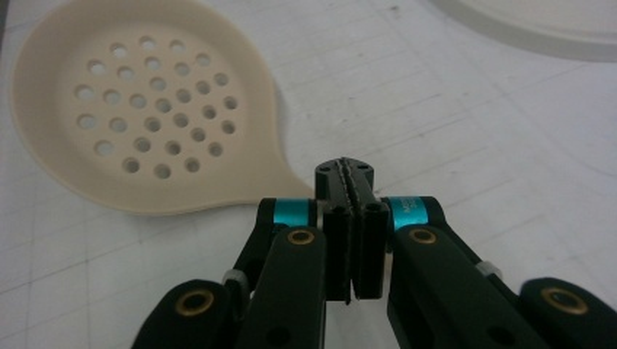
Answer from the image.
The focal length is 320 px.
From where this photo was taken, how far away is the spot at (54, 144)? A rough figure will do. approx. 0.13 meters
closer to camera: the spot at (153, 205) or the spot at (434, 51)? the spot at (153, 205)
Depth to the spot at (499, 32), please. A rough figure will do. approx. 0.19 meters
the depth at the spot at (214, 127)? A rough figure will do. approx. 0.16 meters
